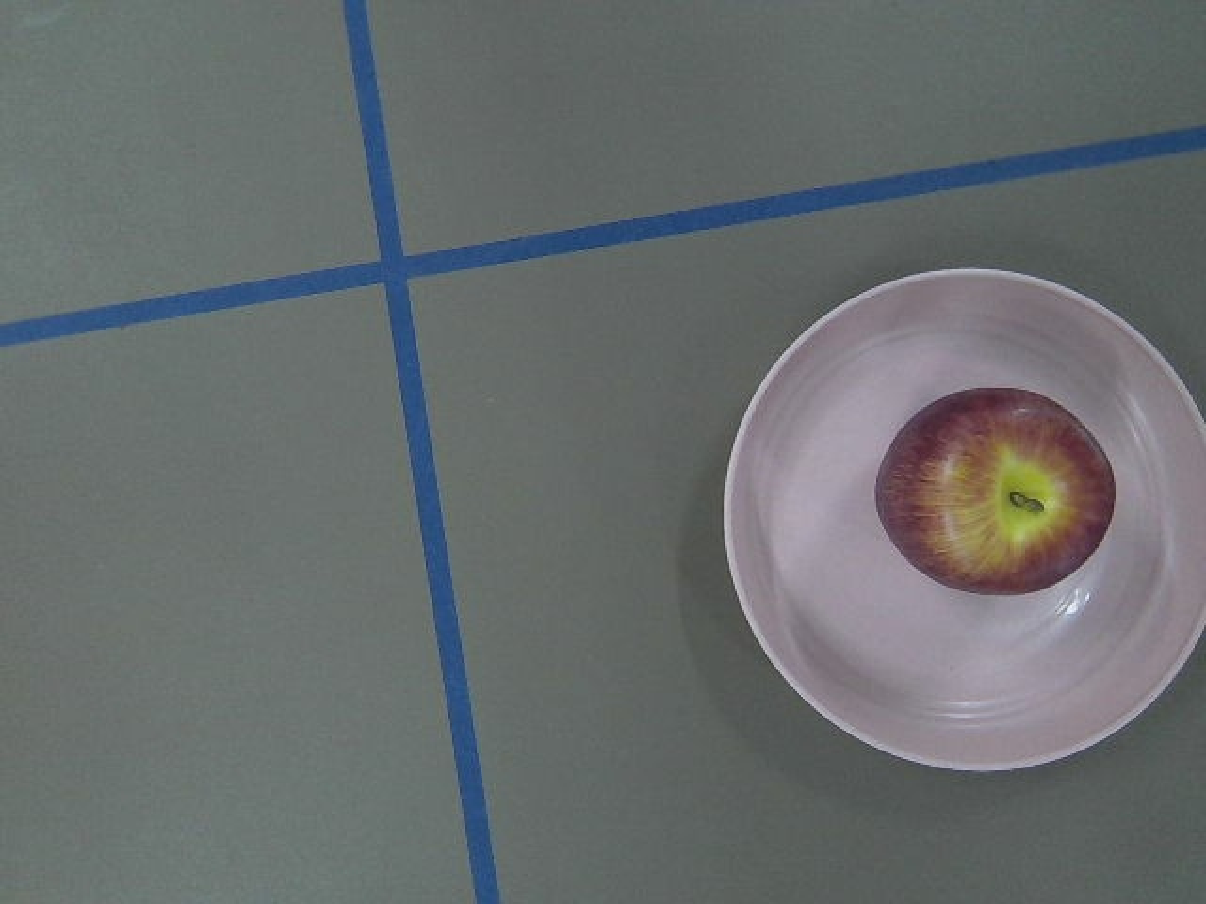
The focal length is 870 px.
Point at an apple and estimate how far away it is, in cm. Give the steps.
Position in the image: (994, 484)
Edge pixels: (918, 414), (1073, 570)
Size in the image = √((1073 - 918)² + (570 - 414)²) = 220 px
Actual size ≈ 7.6 cm
Distance = focal length · actual size / size in the image = 870 · 7.6 / 220 = 30.1 cm
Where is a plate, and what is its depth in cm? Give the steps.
Position in the image: (952, 678)
Edge pixels: (964, 270), (964, 769)
Size in the image = 769 - 270 = 499 px
Actual size ≈ 20.1 cm
Distance = focal length · actual size / size in the image = 870 · 20.1 / 499 = 35.0 cm
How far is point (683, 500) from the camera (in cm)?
38.1
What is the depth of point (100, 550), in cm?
38.6
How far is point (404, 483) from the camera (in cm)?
38.4
